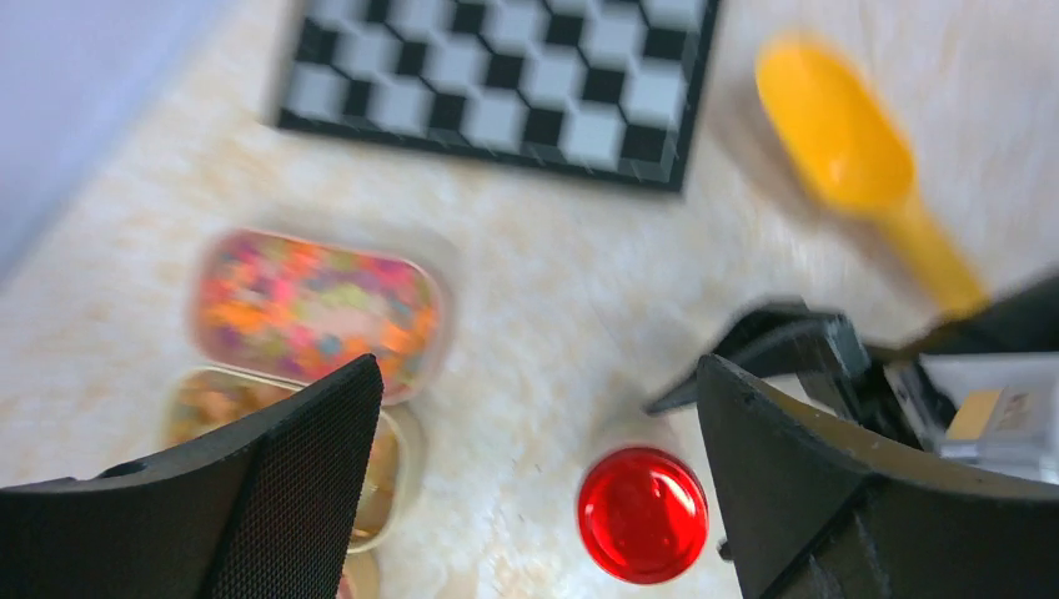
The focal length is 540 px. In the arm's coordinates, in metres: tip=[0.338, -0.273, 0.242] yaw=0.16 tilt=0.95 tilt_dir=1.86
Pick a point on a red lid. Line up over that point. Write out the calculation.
Red lid: pixel (641, 502)
Spot straight below the gripper: (595, 350)
Error right in the picture ≈ 0.029 m
Error up in the picture ≈ -0.070 m
Picture right, in the arm's axes = (cos(yaw), sin(yaw)) = (cos(0.16), sin(0.16)) = (0.987, 0.159)
Picture up, in the arm's axes = (-sin(yaw), cos(yaw)) = (-0.159, 0.987)
Move = error right × picture right + error up × picture up = 0.029 × (0.987, 0.159) + (-0.070) × (-0.159, 0.987) = (0.040, -0.064) m
Goal = tip + move = (0.338, -0.273) + (0.040, -0.064) = (0.378, -0.337) m
Length of the move = √(0.040² + (-0.064)²) = 0.075 m
Lined up already (within 0.02 m)? 0.075 ≥ 0.02, so no
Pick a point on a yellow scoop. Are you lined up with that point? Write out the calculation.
Yellow scoop: pixel (847, 149)
Spot straight below the gripper: (595, 350)
Error right in the picture ≈ 0.158 m
Error up in the picture ≈ 0.126 m
Picture right, in the arm's axes = (cos(yaw), sin(yaw)) = (cos(0.16), sin(0.16)) = (0.987, 0.159)
Picture up, in the arm's axes = (-sin(yaw), cos(yaw)) = (-0.159, 0.987)
Move = error right × picture right + error up × picture up = 0.158 × (0.987, 0.159) + 0.126 × (-0.159, 0.987) = (0.136, 0.149) m
Goal = tip + move = (0.338, -0.273) + (0.136, 0.149) = (0.474, -0.124) m
Length of the move = √(0.136² + 0.149²) = 0.202 m
Lined up (within 0.02 m)? 0.202 ≥ 0.02, so no
